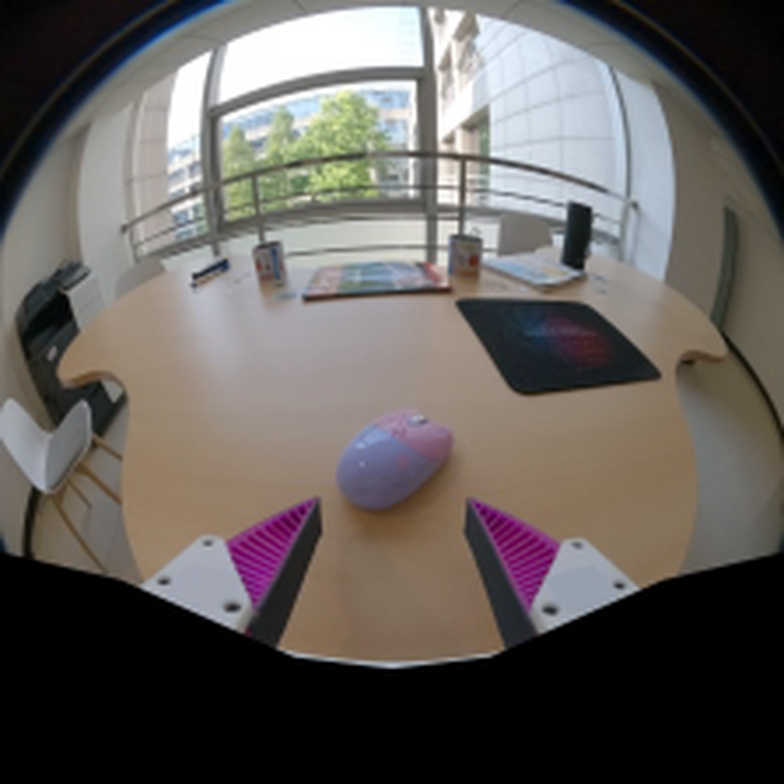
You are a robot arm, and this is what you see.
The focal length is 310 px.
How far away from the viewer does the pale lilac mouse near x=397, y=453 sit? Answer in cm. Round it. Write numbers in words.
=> Twenty-one centimetres.
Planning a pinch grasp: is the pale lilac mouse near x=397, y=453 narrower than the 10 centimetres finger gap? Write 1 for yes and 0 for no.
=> 1
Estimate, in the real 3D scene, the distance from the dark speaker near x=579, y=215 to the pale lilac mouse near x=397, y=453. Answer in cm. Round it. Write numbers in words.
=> Eighty-six centimetres.
